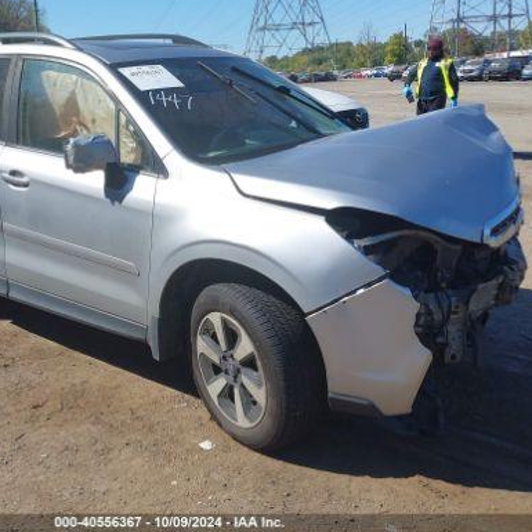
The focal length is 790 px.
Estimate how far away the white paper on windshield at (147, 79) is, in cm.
430.5
